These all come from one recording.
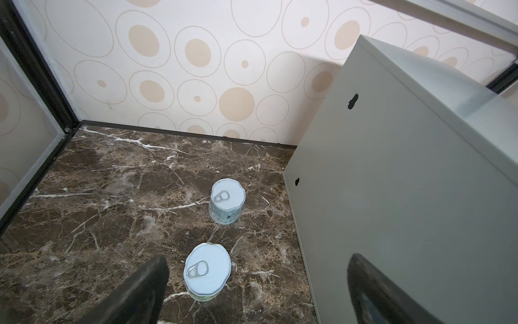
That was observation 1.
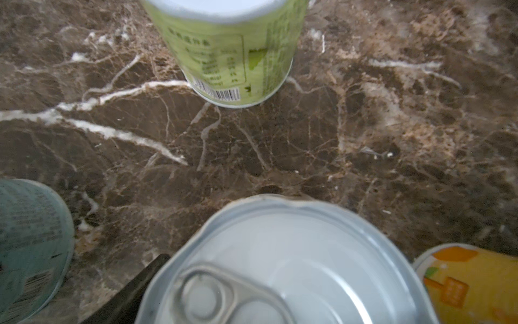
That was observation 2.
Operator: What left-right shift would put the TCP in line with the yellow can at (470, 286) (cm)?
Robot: right 9.1
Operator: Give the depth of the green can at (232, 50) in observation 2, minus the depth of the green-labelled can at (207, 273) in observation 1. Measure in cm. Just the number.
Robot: -22.2
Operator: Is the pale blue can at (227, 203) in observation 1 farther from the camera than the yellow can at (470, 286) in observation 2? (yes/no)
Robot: yes
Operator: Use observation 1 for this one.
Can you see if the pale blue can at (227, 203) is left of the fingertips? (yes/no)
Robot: yes
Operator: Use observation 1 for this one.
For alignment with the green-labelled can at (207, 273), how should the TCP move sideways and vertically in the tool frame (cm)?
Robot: left 7.7; down 19.2
